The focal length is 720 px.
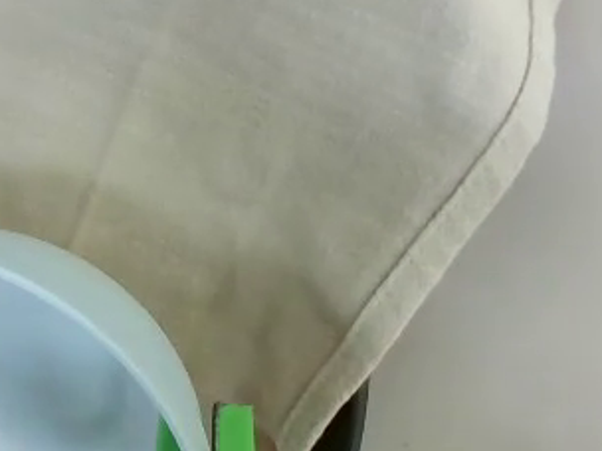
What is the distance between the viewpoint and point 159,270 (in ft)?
0.604

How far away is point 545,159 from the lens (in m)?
0.187

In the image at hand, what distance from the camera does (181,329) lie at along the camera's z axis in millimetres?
187

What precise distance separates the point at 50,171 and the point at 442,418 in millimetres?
130

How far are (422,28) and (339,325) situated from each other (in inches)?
2.85

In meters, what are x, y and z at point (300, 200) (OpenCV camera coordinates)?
(0.000, -0.006, 0.178)

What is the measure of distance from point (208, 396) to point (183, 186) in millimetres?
57

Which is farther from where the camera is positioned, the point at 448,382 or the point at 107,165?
the point at 448,382

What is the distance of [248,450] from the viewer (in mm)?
129

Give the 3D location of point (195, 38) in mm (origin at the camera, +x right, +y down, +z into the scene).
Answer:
(-25, -46, 170)

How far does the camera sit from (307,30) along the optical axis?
166mm

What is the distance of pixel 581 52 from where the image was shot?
181 mm

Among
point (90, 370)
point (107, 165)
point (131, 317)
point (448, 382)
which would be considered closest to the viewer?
point (131, 317)

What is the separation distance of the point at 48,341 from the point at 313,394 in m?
0.065

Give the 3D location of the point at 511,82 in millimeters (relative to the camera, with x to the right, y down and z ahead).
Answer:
(48, -33, 157)

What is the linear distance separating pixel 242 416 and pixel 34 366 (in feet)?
0.168

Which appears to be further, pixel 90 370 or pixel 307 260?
pixel 307 260

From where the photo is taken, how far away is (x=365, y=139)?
168 mm

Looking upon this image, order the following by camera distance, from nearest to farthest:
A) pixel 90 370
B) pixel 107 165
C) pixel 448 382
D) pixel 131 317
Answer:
pixel 131 317 < pixel 90 370 < pixel 107 165 < pixel 448 382

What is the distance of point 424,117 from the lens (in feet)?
0.533

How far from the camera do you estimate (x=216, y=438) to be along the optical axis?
5.21 inches

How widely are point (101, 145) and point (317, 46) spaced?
2.33 inches

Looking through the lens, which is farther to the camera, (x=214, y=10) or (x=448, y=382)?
(x=448, y=382)
